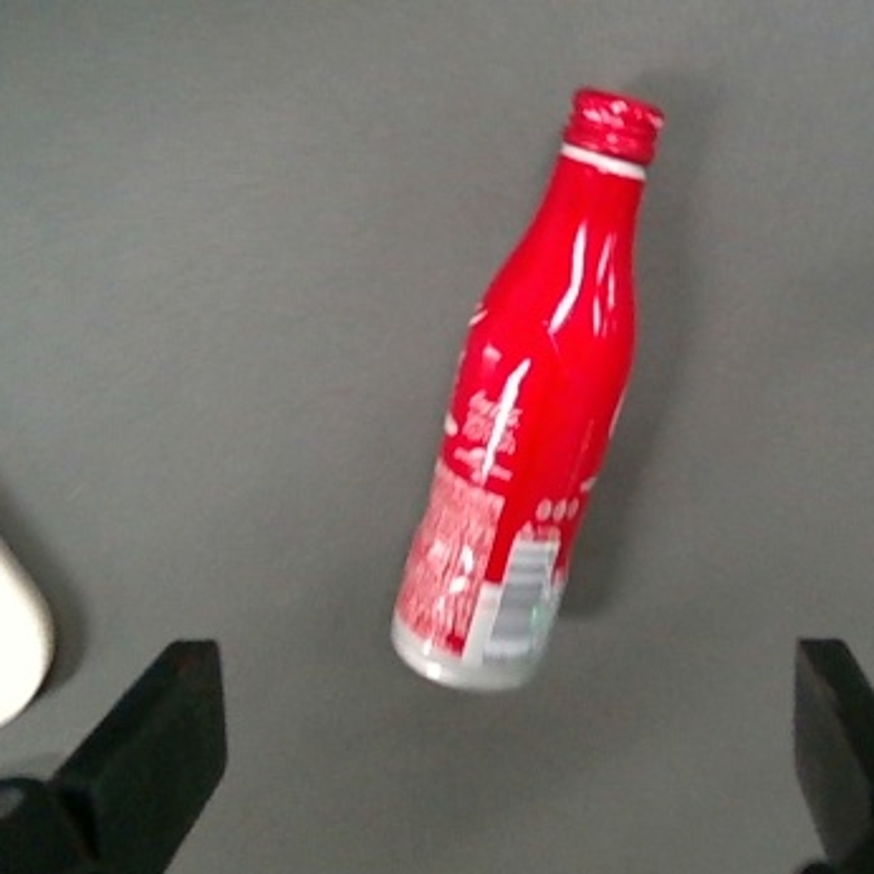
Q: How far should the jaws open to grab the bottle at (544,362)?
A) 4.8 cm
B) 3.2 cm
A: A
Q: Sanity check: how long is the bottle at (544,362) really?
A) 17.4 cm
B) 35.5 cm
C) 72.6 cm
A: A
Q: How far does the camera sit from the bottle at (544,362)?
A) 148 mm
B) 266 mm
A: B
